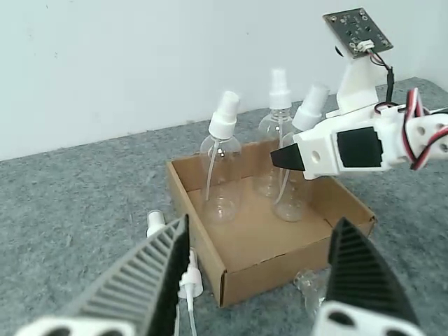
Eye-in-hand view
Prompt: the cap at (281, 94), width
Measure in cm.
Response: 2.1 cm

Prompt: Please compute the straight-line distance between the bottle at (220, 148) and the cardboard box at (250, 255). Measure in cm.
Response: 13.1 cm

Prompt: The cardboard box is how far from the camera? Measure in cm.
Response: 37.1 cm

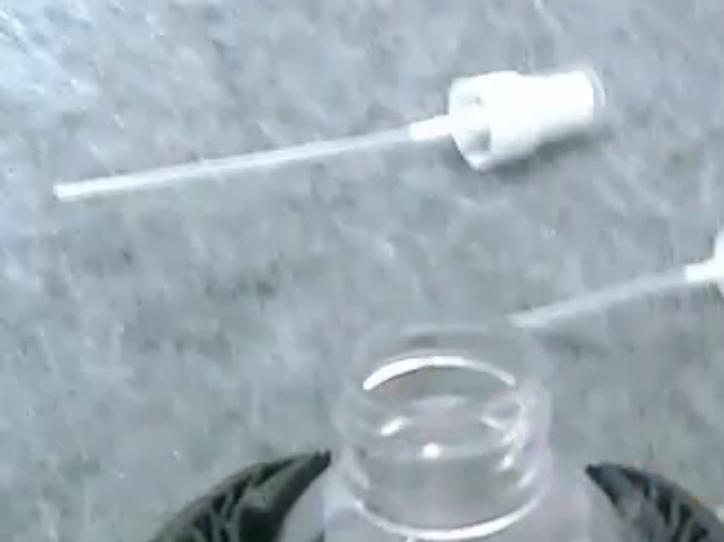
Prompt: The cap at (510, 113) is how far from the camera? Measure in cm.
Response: 28.4 cm

